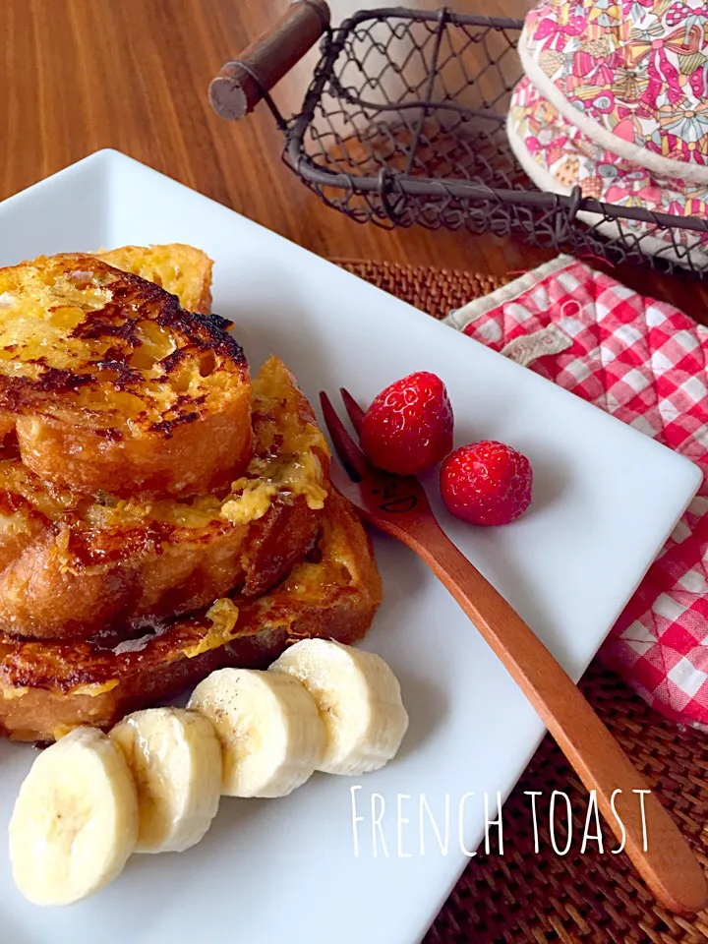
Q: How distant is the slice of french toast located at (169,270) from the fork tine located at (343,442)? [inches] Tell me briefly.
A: Just about 2.2 in.
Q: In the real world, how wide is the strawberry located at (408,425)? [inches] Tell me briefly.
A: Somewhere near 0.7 in.
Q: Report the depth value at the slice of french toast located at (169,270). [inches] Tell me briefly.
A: Roughly 11.4 in from the viewpoint.
